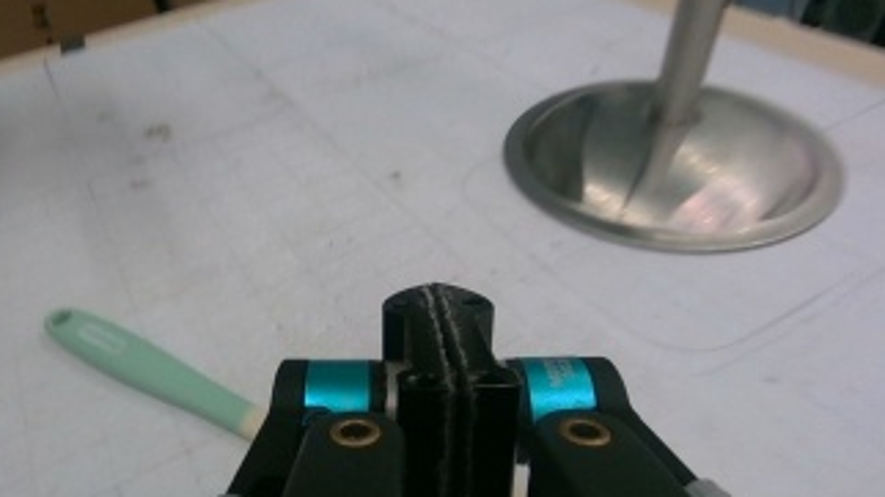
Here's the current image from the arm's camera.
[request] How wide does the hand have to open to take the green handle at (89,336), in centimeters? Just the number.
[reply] 1.6
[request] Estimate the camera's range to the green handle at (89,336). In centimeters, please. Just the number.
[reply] 22.8
